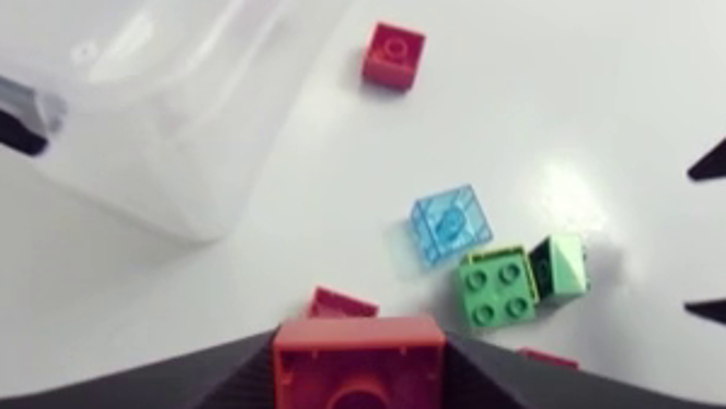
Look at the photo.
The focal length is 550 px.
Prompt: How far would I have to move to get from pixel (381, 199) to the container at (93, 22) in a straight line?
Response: 22.3 cm.

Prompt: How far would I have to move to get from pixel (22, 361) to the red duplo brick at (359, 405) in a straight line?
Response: 23.7 cm.

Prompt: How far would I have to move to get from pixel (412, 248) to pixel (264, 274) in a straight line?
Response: 7.9 cm.

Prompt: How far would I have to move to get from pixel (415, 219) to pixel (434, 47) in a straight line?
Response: 12.6 cm.

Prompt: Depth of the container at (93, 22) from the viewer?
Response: 31.9 cm.

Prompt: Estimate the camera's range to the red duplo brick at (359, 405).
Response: 9.8 cm.

